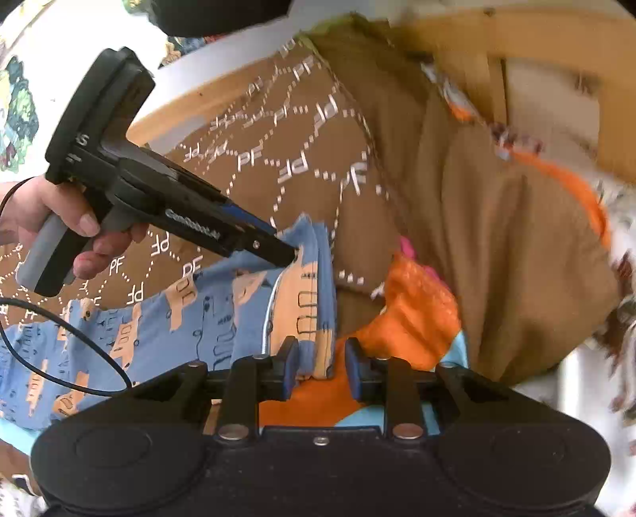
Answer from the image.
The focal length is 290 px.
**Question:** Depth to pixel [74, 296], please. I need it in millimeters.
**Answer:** Around 369 mm.

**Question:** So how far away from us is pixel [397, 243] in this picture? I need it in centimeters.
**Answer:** Looks like 18.3 cm.

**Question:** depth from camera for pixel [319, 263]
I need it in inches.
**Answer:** Pixel [319, 263] sits about 7.5 in away.

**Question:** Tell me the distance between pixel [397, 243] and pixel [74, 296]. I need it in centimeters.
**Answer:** They're about 50.3 cm apart.

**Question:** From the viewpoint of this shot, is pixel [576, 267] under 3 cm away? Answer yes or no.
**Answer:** no

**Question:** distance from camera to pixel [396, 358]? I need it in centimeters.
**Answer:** 9.5 cm, roughly.

